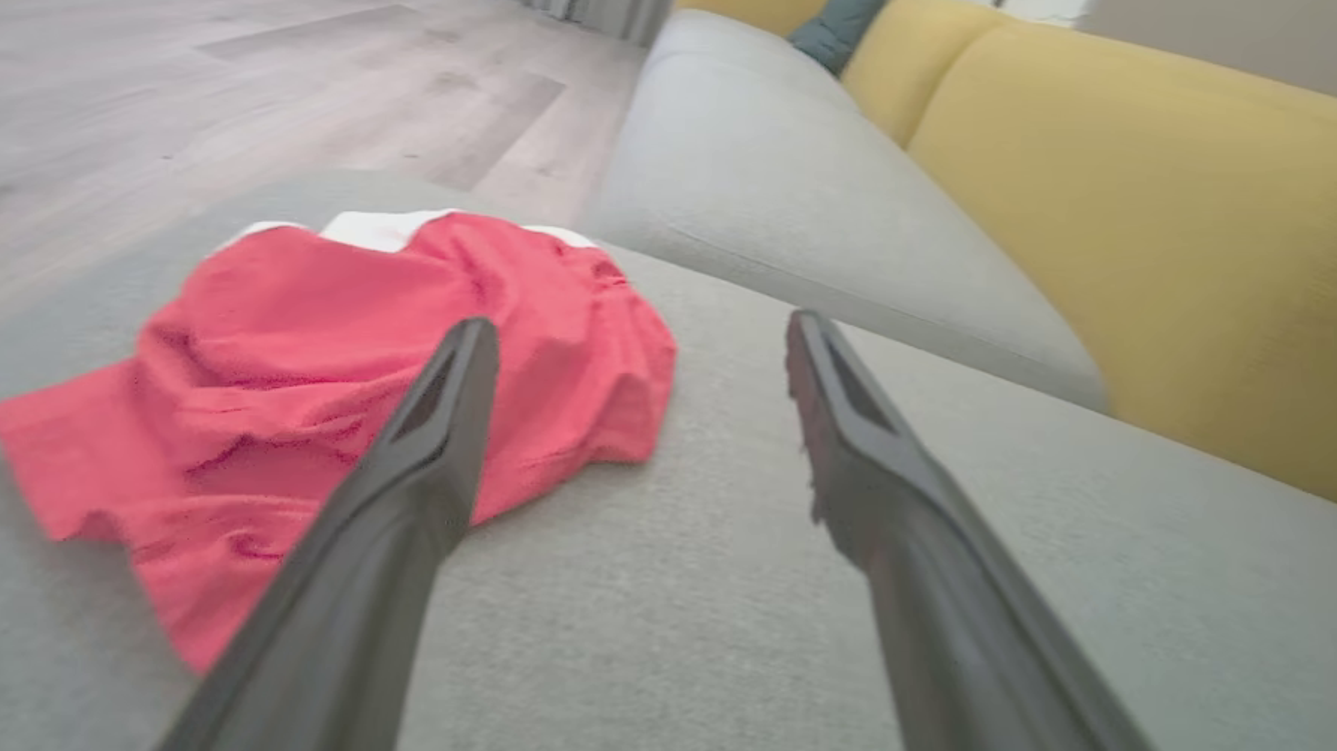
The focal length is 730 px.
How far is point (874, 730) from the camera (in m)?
0.241
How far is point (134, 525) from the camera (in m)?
0.195
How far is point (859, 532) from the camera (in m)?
0.079
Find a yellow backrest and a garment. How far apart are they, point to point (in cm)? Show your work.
Yellow backrest: at (1313, 269), depth: about 64.6 cm
Garment: at (180, 453), depth: about 23.0 cm
Difference across the image: about 76.6 cm
Depth difference = 64.6 - 23.0 = 41.6 cm
Total distance = sqrt(difference across the image^2 + depth difference^2) = sqrt(76.6^2 + 41.6^2) = 87.2 cm
